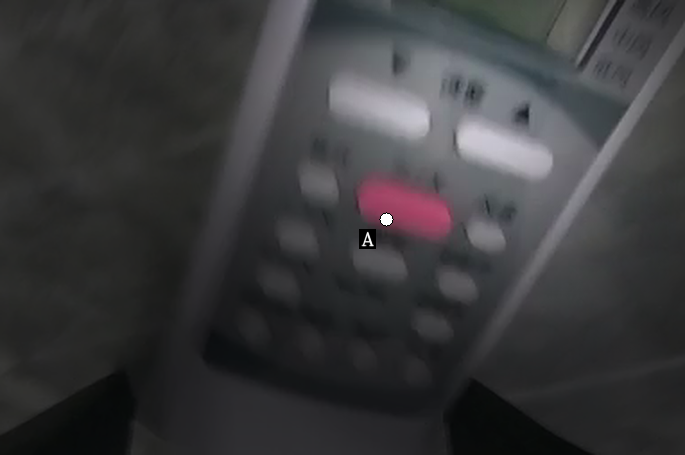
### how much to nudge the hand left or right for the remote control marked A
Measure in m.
0.017 to the right

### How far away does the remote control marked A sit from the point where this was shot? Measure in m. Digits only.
0.104

